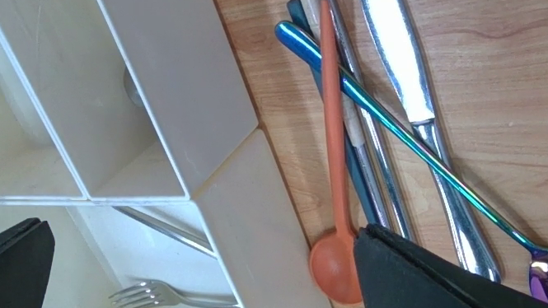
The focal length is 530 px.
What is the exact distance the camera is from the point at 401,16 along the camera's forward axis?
8.86 inches

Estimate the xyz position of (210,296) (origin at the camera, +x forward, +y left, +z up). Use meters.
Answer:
(0.395, 0.048, -0.107)

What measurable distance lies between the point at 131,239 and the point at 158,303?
61 millimetres

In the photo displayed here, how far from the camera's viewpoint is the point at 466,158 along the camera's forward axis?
250mm

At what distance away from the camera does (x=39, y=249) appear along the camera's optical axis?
0.132 m

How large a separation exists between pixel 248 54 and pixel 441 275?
18.9 cm

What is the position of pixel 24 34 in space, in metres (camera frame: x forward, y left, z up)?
(0.243, 0.120, 0.058)

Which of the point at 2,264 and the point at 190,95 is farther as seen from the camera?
the point at 190,95

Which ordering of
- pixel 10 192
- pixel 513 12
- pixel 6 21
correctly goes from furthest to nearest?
pixel 10 192
pixel 6 21
pixel 513 12

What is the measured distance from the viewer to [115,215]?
1.305 feet

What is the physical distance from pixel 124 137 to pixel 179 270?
14.6cm

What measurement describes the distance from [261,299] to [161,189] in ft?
0.257

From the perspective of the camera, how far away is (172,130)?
0.735 ft

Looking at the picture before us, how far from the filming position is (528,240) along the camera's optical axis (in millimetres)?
254

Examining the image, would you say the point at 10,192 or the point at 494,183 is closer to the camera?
the point at 494,183

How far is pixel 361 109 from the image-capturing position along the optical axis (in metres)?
0.258

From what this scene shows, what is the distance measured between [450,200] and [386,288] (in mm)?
145

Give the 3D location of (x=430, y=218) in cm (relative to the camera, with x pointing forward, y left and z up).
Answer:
(27.6, -7.7, -3.2)

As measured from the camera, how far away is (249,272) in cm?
26.6

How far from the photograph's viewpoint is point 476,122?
0.239m

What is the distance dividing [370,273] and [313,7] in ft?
0.453

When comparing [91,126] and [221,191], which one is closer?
[221,191]

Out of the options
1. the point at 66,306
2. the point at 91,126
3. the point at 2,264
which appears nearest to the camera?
the point at 2,264
